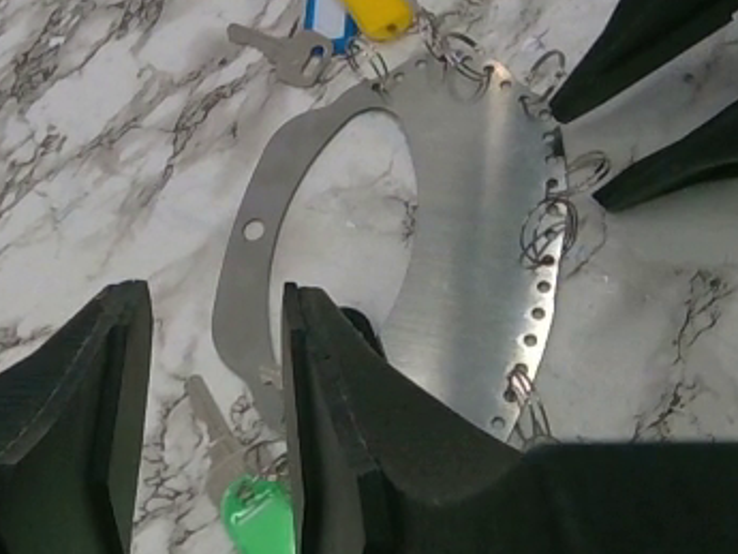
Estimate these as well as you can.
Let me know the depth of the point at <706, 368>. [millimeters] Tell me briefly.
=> Depth: 273 mm.
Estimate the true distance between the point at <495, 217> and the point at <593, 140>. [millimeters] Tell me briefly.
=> That's roughly 45 mm.
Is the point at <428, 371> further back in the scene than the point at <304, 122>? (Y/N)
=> N.
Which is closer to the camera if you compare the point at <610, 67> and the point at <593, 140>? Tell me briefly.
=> The point at <610, 67>, I think.
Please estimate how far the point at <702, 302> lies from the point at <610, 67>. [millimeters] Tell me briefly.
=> 79 mm or so.
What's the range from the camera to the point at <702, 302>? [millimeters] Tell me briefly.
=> Close to 280 mm.
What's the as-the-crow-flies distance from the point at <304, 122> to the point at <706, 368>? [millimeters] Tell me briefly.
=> It comes to 166 mm.
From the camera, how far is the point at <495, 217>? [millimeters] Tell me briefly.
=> 303 mm.
